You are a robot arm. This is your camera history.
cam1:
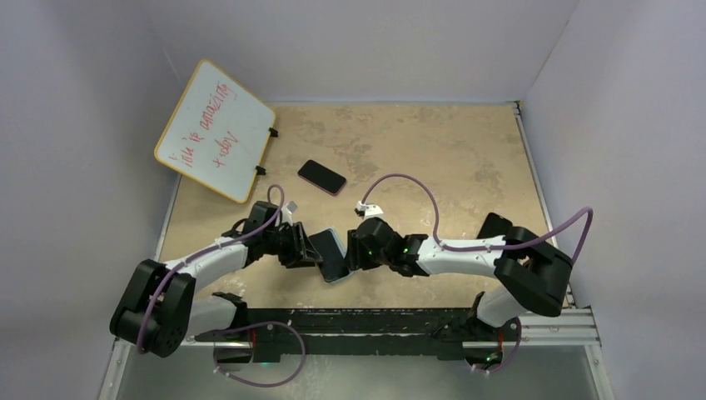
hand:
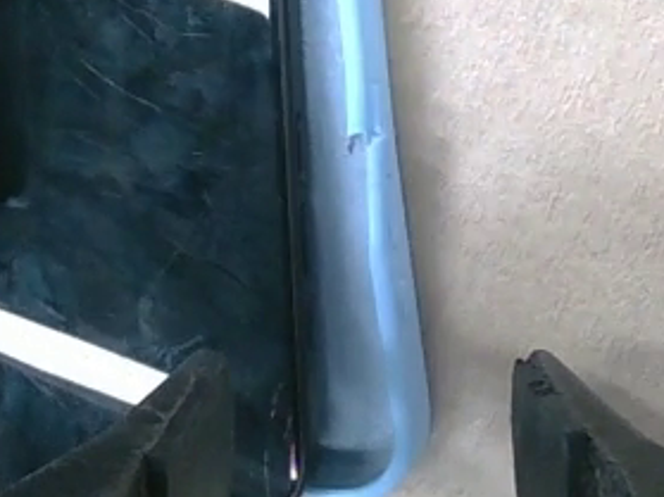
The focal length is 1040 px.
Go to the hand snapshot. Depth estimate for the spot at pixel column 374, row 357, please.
Roughly 0.164m.
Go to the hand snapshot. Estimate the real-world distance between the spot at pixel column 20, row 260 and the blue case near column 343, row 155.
Roughly 0.060m.
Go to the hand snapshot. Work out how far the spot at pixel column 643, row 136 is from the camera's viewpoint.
Roughly 0.148m.
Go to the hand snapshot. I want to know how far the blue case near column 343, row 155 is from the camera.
Roughly 0.158m.
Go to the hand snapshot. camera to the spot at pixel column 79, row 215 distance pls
Roughly 0.171m.
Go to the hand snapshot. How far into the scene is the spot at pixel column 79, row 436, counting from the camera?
Roughly 0.177m.
